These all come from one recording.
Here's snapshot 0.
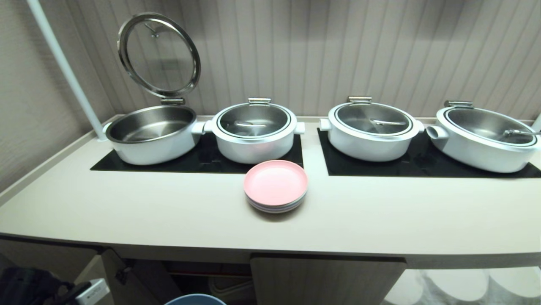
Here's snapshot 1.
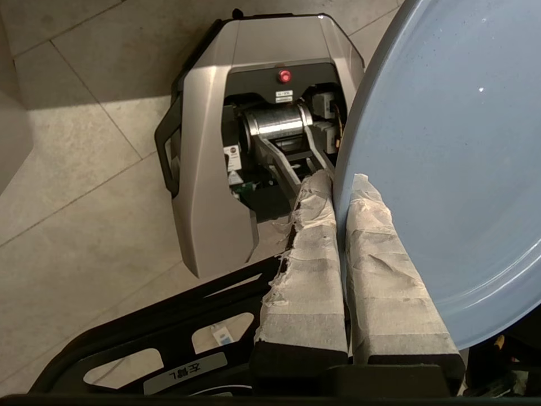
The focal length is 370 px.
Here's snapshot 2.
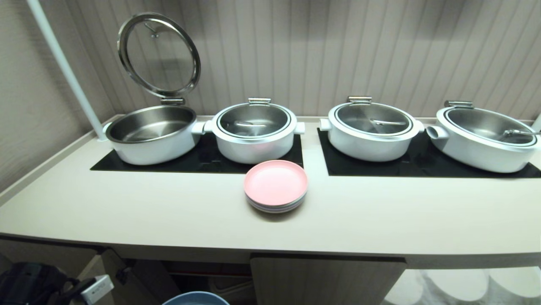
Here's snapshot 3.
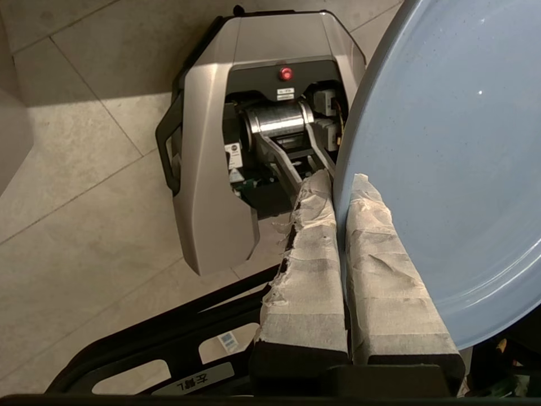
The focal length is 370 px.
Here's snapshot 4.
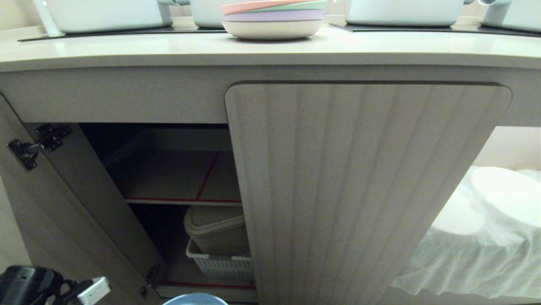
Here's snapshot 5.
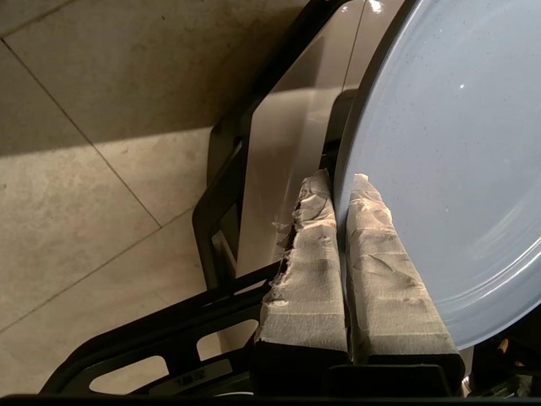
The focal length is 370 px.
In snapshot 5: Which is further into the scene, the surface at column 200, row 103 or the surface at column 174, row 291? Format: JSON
{"value": "surface at column 174, row 291"}
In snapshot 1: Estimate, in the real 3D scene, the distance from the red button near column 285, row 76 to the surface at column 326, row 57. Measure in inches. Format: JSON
{"value_in": 4.2}
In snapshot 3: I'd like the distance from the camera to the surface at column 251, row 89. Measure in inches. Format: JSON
{"value_in": 31.3}
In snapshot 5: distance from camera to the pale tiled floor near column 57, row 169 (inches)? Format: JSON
{"value_in": 21.7}
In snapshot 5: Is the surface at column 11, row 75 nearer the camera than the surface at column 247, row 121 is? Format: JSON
{"value": false}
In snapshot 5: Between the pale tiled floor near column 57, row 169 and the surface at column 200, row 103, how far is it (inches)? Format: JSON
{"value_in": 8.8}
